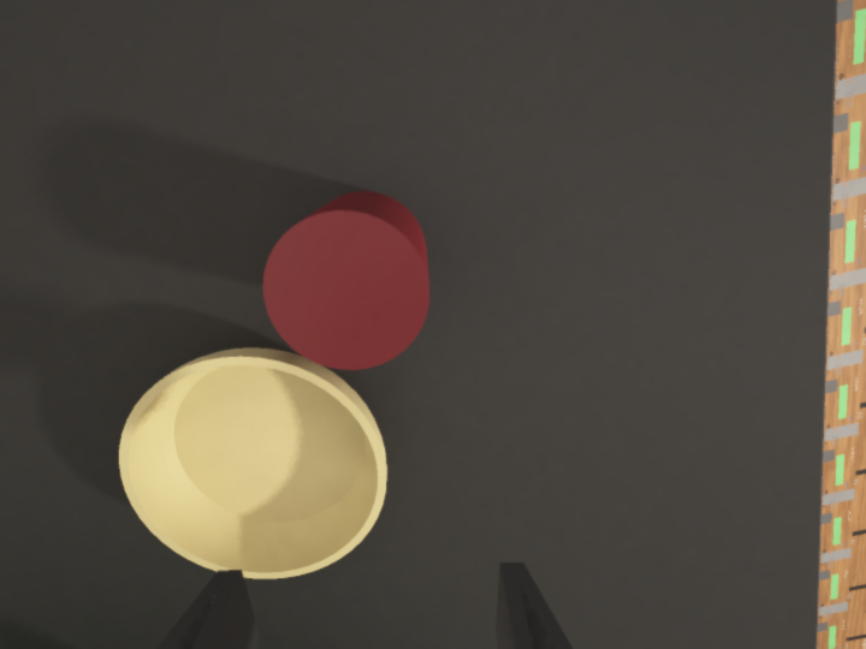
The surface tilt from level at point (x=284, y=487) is 0 deg.
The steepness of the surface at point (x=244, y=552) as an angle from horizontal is 78 deg.
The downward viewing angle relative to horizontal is 70 deg.
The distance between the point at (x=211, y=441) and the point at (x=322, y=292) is 7 centimetres.
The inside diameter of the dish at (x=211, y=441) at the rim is 6 centimetres.
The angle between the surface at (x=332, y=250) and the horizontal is 0 deg.
